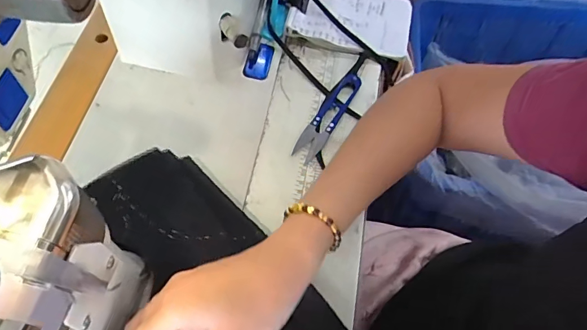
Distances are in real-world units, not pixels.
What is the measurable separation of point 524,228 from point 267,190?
46.8 centimetres

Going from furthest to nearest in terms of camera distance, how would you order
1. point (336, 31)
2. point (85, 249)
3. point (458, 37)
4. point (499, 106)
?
1. point (458, 37)
2. point (336, 31)
3. point (499, 106)
4. point (85, 249)

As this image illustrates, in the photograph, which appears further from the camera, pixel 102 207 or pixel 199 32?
pixel 199 32

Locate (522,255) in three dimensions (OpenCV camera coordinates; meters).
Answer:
(0.285, 0.113, 0.522)

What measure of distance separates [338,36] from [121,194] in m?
0.31

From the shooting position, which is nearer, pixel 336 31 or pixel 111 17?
pixel 111 17

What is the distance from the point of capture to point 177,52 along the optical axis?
1.460 ft

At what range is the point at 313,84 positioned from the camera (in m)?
0.49

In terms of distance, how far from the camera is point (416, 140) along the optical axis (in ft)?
1.17

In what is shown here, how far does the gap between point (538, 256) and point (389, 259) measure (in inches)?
7.05

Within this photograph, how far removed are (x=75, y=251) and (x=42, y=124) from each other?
1.016 feet

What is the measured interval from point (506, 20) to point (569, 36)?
13.3cm

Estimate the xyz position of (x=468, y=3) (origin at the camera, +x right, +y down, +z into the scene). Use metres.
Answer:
(0.374, -0.346, 0.898)

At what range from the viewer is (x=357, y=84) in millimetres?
473

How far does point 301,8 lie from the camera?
52.3cm

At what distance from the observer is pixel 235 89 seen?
18.66 inches

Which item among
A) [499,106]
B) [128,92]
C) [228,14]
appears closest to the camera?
[499,106]

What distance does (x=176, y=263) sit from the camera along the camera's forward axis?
35.0 centimetres

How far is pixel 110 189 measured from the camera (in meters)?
0.35

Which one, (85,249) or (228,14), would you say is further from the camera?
(228,14)

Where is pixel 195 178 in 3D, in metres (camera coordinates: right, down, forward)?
(-0.089, 0.012, 0.385)

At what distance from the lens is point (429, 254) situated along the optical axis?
56.7 cm

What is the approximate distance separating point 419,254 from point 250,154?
0.28 metres
